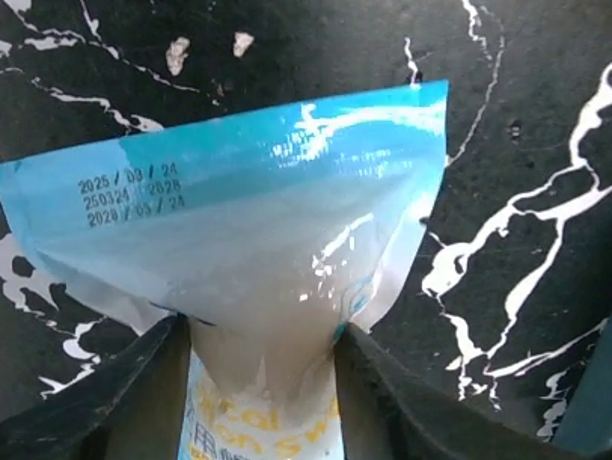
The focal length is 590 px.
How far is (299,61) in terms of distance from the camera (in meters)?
0.111

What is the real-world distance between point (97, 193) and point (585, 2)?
9.8 centimetres

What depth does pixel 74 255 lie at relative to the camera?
115 millimetres

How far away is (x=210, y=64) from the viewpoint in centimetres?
10.8

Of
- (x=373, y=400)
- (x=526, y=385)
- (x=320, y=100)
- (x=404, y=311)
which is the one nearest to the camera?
(x=373, y=400)

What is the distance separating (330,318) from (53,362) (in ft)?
0.281

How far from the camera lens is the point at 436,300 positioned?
0.558 ft

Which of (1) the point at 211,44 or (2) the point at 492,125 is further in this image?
(2) the point at 492,125

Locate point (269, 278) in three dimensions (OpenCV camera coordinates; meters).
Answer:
(-0.008, 0.010, 0.120)

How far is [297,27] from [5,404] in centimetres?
14.3

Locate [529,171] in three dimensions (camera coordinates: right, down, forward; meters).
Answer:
(0.052, -0.013, 0.141)

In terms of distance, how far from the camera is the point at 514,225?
15.3cm

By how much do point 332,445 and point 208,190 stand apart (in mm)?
74

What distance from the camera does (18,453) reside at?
62 millimetres

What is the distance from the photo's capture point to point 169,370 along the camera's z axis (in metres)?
0.110

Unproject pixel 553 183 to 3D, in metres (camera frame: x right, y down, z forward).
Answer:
(0.059, -0.011, 0.145)

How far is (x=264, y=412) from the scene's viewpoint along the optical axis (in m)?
0.135

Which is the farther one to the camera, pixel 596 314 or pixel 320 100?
pixel 596 314

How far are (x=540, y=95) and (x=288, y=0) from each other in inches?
2.27

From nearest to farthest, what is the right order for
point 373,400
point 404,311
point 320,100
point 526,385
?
point 373,400
point 320,100
point 404,311
point 526,385

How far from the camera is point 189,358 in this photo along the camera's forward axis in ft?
0.434

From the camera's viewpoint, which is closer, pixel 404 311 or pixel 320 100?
pixel 320 100

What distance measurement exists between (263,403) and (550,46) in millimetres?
96
